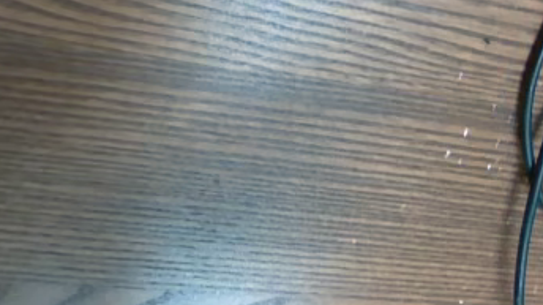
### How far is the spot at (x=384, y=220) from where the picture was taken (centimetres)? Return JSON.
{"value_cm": 21}

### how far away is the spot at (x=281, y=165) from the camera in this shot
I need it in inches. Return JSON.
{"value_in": 8}

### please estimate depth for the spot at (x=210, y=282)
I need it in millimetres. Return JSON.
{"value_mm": 206}

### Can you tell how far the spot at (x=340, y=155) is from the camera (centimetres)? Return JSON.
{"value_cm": 20}

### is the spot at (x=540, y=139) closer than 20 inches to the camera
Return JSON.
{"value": true}

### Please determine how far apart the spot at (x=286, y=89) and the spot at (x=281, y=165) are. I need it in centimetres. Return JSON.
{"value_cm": 3}

